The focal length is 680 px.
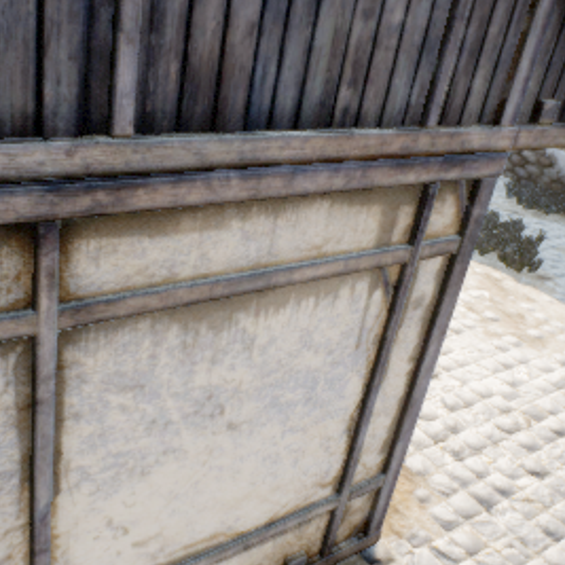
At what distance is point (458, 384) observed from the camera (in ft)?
23.5

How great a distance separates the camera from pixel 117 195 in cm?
237

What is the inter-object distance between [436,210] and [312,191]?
989 millimetres

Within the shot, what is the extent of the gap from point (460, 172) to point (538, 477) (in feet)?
12.0

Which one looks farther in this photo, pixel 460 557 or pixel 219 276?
pixel 460 557

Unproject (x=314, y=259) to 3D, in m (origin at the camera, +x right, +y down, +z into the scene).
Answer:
(0.15, -0.11, 3.23)

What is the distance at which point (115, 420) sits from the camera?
2.94m

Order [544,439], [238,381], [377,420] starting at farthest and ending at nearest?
[544,439] > [377,420] > [238,381]

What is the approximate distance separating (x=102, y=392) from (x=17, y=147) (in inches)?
45.0

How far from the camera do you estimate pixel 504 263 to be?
10.2 metres

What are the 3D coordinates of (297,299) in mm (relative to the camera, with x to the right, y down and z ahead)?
(69, 79, 3293)

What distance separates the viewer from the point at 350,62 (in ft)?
9.27

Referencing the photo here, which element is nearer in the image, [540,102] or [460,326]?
[540,102]

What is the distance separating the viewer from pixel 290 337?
3.40 meters

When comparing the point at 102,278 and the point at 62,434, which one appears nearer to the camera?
the point at 102,278

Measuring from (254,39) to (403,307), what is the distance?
6.06 feet

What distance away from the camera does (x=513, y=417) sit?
22.3ft

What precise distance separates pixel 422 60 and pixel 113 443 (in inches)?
87.1

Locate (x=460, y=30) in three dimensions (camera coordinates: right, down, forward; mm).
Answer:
(805, -1147, 3077)

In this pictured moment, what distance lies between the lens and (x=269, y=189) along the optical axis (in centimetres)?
278

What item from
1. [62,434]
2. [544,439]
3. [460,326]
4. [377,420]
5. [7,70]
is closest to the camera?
[7,70]

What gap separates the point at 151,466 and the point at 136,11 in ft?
6.75

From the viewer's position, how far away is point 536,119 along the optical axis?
149 inches
